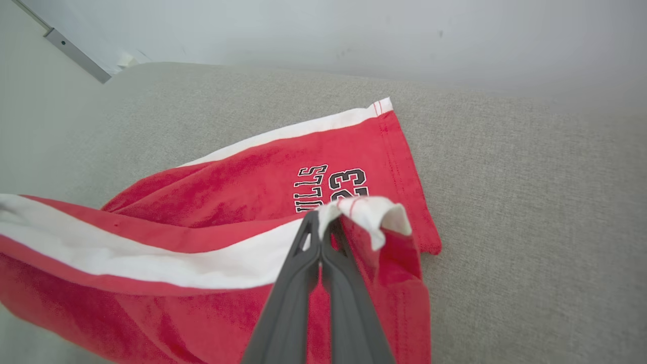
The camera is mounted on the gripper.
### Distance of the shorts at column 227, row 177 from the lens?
Close to 225 millimeters.

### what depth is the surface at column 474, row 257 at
Somewhere near 157 millimeters.

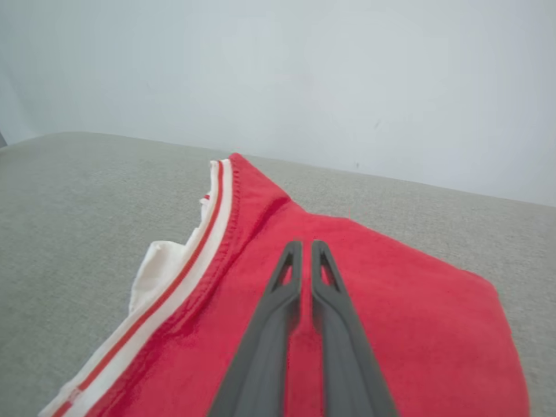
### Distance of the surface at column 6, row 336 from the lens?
Close to 206 millimeters.

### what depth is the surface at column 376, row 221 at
Somewhere near 241 millimeters.

